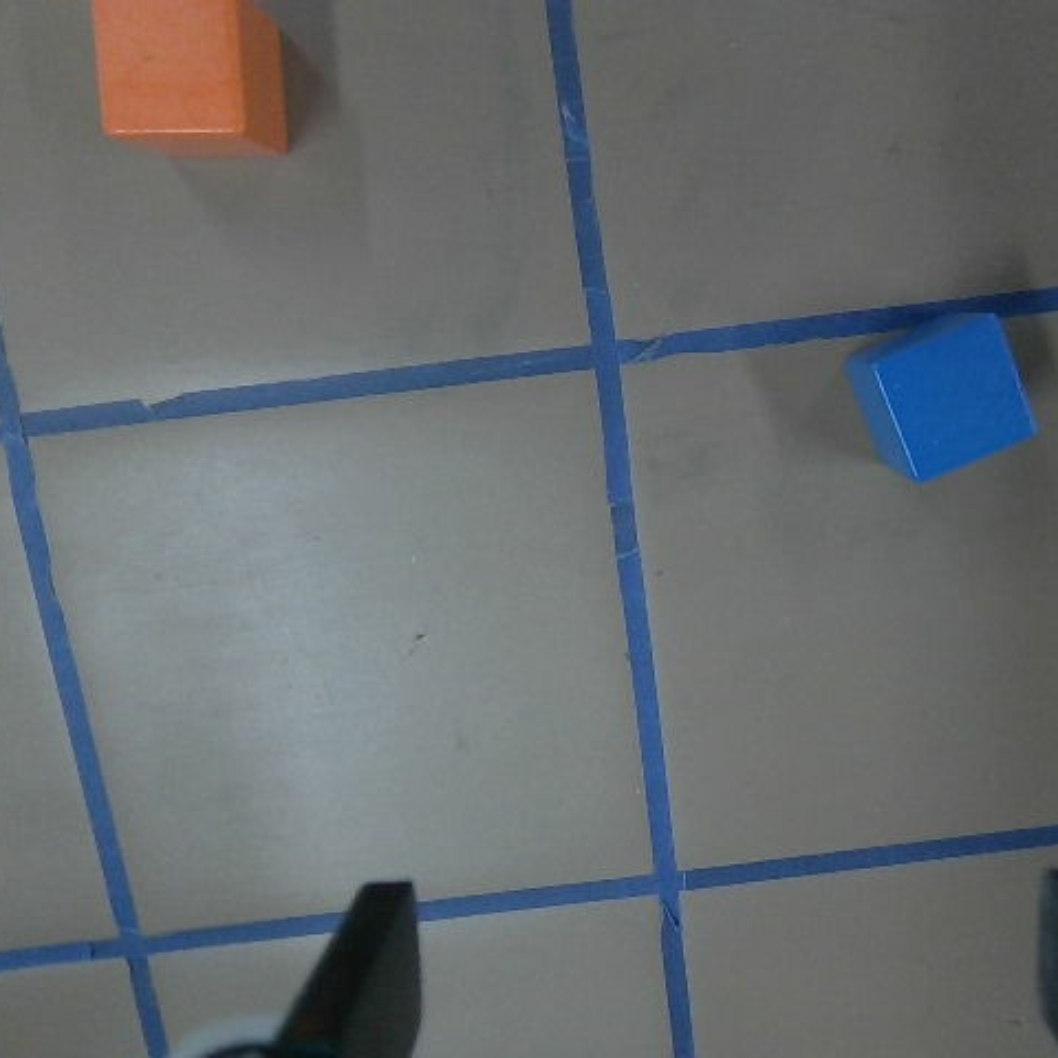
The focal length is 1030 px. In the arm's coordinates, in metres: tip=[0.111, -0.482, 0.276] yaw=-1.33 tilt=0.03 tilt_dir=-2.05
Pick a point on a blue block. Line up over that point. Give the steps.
Blue block: at (942, 397)
Where the gripper would land: (659, 577)
Offset right in the picture ≈ 0.103 m
Offset up in the picture ≈ 0.075 m
Picture right, in the arm's axes = (cos(yaw), sin(yaw)) = (cos(-1.33), sin(-1.33)) = (0.238, -0.971)
Picture up, in the arm's axes = (-sin(yaw), cos(yaw)) = (0.971, 0.238)
Move = offset right × picture right + offset up × picture up = 0.103 × (0.238, -0.971) + 0.075 × (0.971, 0.238) = (0.097, -0.082) m
Goal = tip + move = (0.111, -0.482) + (0.097, -0.082) = (0.208, -0.564) m
Length of the move = √(0.097² + (-0.082)²) = 0.127 m
Lined up before the move (within 0.02 m)? 0.127 ≥ 0.02, so no
